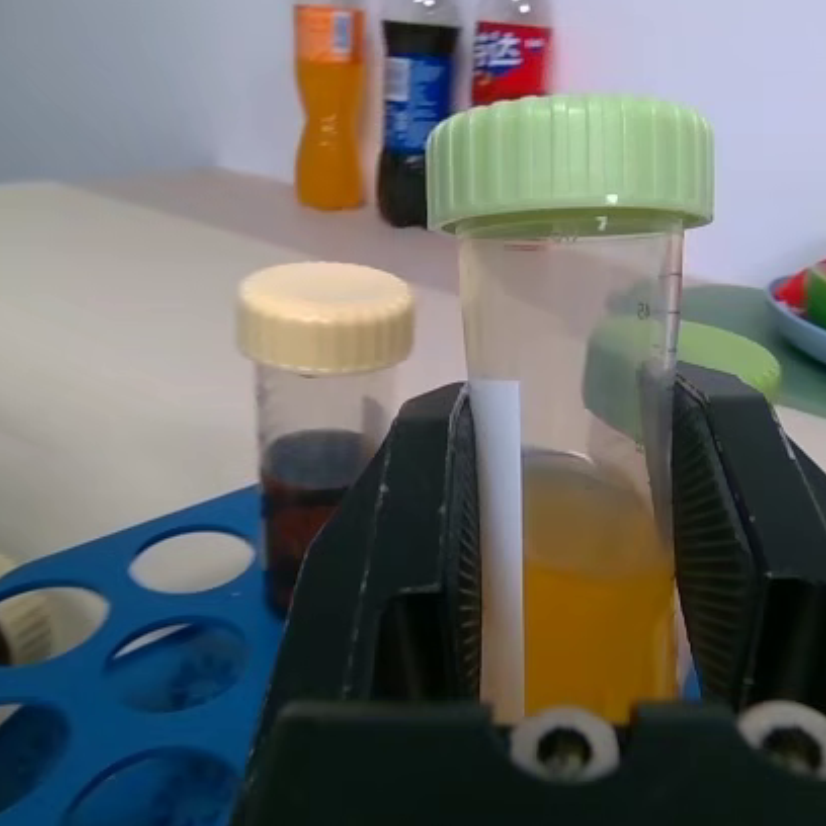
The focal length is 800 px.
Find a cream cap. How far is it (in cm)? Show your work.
Location: (312, 316)
Edge pixels: (237, 318), (411, 318)
Size in the image = 411 − 237 = 174 px
Physical size ≈ 3.1 cm
Depth = focal length × physical size / size in the image = 800 × 3.1 / 174 = 14.3 cm
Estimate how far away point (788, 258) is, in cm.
61.4
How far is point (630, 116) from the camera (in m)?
0.078
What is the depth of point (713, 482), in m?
0.076
